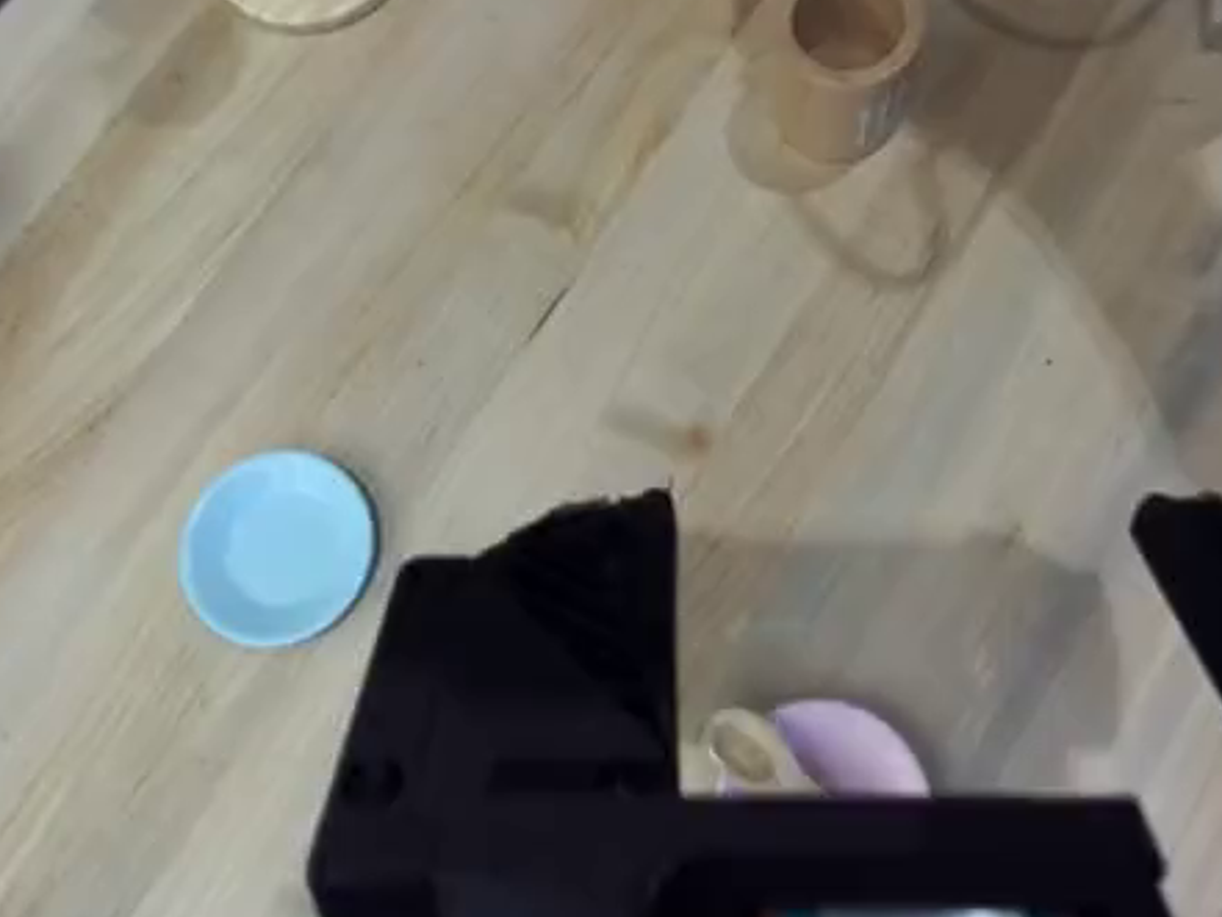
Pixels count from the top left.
Question: check: width of the light-blue plate at (278, 533) < 4 cm? (yes/no)
Answer: no

Question: Work out how far the light-blue plate at (278, 533) is from the camera's viewpoint. (in cm) Roughly is fine. Number only.
Answer: 41

